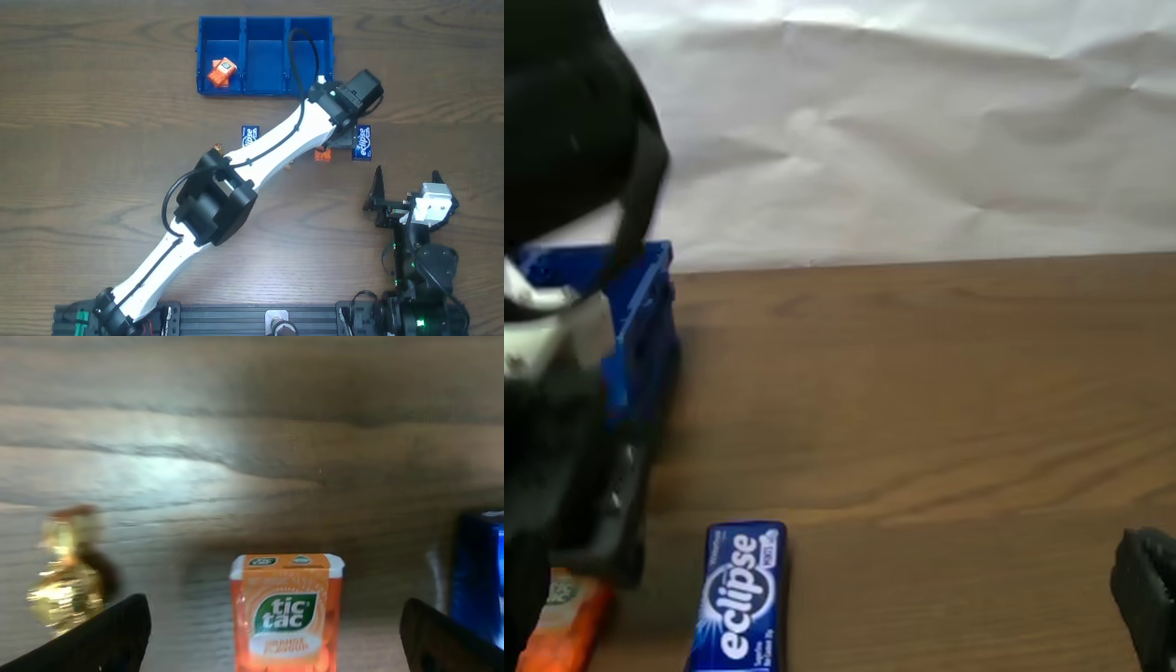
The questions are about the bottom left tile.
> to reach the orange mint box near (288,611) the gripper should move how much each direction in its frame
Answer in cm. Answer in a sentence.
For the jaws to reach the orange mint box near (288,611), they need to travel 0.6 centimeters to the right, 0.3 centimeters up and 0.0 centimeters back.
